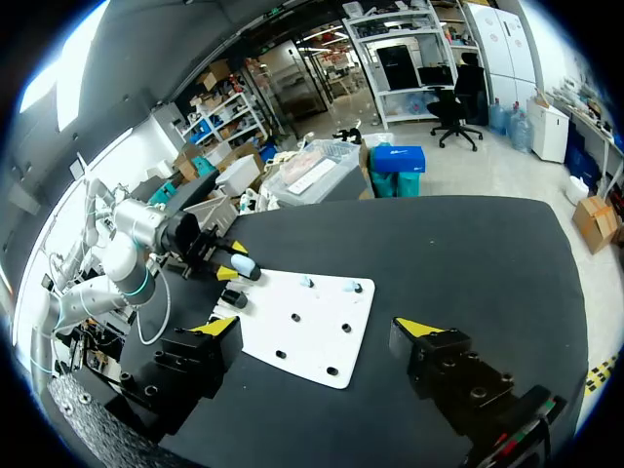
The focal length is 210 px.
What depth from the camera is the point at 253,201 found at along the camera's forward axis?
107.0 cm

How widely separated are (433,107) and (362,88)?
299.1 cm

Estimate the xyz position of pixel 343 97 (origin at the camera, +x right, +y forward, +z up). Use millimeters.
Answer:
(663, 4043, 3570)

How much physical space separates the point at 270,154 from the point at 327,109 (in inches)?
103.40

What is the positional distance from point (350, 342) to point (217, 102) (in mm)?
4150

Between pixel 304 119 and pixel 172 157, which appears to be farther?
pixel 304 119

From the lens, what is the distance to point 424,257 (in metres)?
0.282

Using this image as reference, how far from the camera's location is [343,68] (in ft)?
11.981

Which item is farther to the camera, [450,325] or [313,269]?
[313,269]

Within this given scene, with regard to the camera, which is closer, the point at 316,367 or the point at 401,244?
the point at 316,367

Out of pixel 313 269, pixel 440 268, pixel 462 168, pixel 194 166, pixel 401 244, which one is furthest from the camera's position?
pixel 194 166

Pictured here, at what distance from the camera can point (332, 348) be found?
0.794ft

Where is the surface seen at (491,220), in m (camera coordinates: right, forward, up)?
(0.306, 0.261, 0.042)

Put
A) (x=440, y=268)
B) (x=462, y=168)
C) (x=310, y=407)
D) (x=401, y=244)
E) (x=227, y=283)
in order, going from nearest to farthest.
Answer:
1. (x=310, y=407)
2. (x=440, y=268)
3. (x=401, y=244)
4. (x=227, y=283)
5. (x=462, y=168)

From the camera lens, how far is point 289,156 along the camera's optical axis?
1299mm

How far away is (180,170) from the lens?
290.7 centimetres

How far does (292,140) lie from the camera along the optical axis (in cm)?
351.4

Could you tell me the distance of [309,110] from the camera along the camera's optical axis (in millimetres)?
4586

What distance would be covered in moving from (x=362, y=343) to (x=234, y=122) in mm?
4225

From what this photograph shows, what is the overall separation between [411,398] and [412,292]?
144 mm

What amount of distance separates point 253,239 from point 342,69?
17.818 feet

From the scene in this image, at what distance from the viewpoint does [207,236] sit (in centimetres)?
37.4

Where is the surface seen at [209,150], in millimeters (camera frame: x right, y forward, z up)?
(-1741, 2766, 1533)
